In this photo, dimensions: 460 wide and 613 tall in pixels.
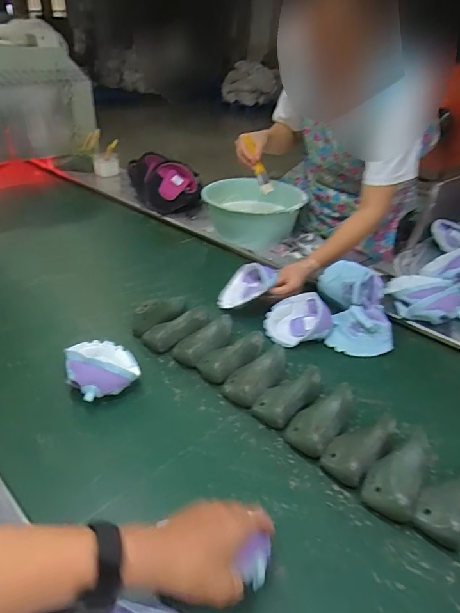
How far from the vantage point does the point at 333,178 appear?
121.1cm

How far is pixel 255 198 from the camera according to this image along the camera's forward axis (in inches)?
53.02

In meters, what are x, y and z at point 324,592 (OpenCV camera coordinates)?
(0.110, 0.335, 0.491)

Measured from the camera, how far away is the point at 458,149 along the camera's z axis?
206.8 centimetres

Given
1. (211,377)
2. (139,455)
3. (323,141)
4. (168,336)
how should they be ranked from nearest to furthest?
(139,455) < (211,377) < (168,336) < (323,141)

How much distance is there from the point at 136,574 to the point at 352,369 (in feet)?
1.912

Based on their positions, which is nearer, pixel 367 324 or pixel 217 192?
pixel 367 324

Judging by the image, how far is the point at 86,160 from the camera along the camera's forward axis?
1.960 meters

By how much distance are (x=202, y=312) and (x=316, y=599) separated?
1.757ft

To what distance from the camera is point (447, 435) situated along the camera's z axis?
70.1cm

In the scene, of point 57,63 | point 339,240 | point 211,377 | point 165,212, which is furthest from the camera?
point 57,63

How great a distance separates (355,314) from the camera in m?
0.906

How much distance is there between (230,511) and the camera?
1.384ft

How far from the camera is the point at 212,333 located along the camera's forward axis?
2.785ft

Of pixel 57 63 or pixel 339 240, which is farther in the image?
pixel 57 63

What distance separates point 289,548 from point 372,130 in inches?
35.12

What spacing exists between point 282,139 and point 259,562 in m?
1.107

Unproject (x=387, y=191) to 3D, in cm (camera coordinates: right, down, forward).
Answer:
(37.6, -27.6, 100.6)

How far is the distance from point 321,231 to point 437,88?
1.697 ft

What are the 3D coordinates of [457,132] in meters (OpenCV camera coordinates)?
(1.101, -0.843, 2.041)

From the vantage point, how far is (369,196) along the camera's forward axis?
1020 mm

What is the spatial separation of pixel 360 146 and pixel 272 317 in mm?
487

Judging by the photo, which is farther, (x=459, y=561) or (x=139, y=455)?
(x=139, y=455)
